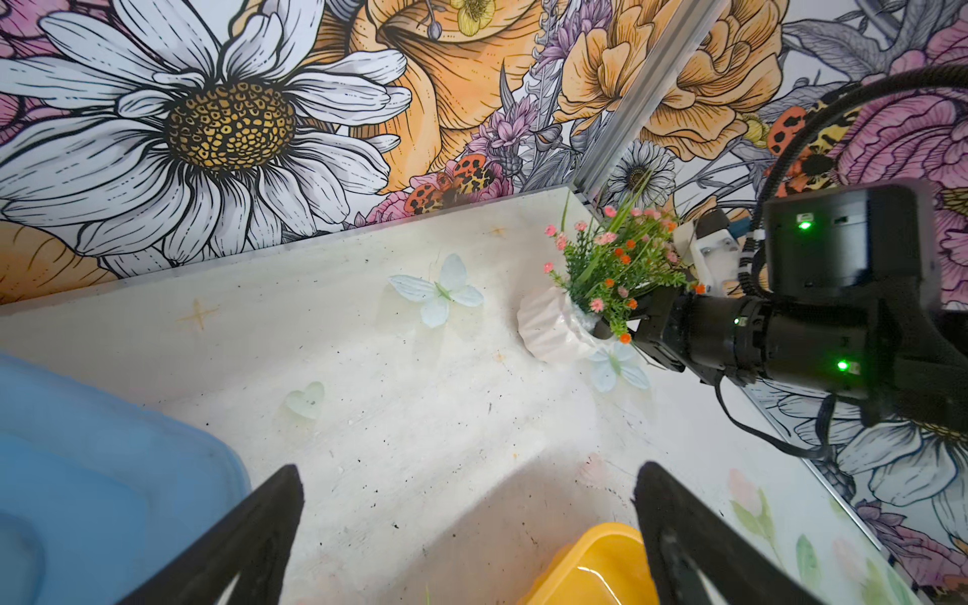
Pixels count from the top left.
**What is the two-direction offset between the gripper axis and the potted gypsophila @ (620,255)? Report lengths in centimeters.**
The gripper should go 14 cm right and 3 cm down.

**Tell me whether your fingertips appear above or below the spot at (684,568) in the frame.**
The fingertips appear above the spot at (684,568) in the frame.

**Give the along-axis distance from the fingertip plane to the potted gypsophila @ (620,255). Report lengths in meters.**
The potted gypsophila @ (620,255): 0.24 m.

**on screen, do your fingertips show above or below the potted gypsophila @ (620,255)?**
The fingertips appear below the potted gypsophila @ (620,255) in the 2D image.

